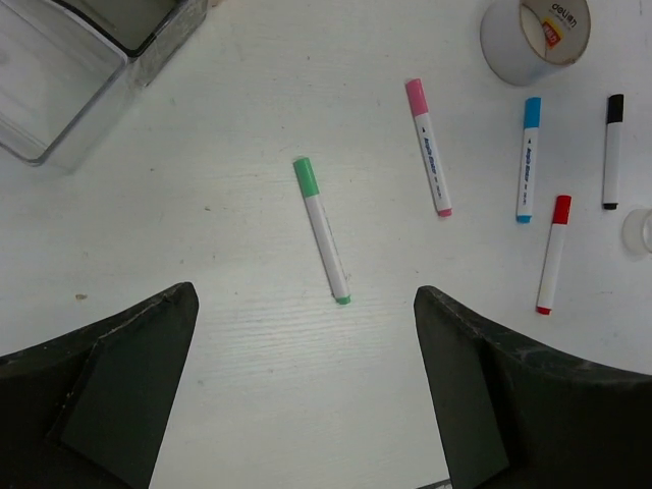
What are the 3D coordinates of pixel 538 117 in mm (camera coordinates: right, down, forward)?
(213, -127, 384)

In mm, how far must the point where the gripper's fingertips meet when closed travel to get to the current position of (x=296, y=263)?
175

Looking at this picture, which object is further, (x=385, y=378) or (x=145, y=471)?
(x=385, y=378)

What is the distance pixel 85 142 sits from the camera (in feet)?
0.828

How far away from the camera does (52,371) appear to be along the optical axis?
0.236 feet

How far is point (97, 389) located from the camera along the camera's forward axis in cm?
8.6

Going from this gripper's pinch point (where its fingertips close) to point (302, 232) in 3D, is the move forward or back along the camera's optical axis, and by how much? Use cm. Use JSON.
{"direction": "forward", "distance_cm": 17.5}

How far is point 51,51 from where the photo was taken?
26.5cm

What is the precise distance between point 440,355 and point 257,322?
216 millimetres

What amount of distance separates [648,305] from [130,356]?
0.557 metres

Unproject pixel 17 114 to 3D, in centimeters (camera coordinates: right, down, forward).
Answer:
(-19.8, -8.8, 26.1)

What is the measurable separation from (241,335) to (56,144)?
178mm

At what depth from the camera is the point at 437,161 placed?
1.153 feet

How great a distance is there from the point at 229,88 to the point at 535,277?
1.113 feet

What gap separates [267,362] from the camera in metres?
0.318

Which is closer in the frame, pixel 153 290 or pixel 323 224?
pixel 153 290

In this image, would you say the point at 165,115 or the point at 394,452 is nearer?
the point at 165,115

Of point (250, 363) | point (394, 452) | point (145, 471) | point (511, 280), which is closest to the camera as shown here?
point (145, 471)

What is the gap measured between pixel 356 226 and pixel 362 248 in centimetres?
1.9

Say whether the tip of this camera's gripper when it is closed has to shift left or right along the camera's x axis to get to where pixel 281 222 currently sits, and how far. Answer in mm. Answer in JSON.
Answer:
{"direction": "left", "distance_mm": 24}

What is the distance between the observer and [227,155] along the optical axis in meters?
0.304

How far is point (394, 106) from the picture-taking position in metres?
0.347

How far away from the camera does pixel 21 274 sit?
0.867ft

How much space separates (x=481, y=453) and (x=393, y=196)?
0.278 meters

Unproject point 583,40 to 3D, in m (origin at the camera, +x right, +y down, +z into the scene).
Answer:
(0.240, -0.189, 0.358)

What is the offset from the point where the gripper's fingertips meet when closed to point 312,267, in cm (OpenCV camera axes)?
(0.0, -0.1, 17.8)

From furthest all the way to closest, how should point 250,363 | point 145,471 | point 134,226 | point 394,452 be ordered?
point 394,452
point 250,363
point 134,226
point 145,471
